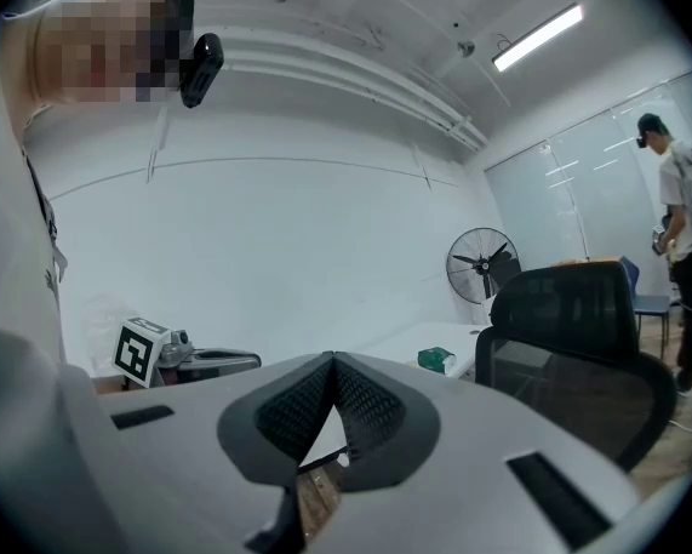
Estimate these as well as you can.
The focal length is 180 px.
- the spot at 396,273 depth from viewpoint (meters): 1.5
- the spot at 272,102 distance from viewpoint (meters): 1.2
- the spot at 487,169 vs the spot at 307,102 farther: spot at 487,169
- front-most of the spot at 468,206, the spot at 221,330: spot at 221,330
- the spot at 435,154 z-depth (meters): 2.3
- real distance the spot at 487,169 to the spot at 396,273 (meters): 2.7
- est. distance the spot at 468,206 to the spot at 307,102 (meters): 2.6
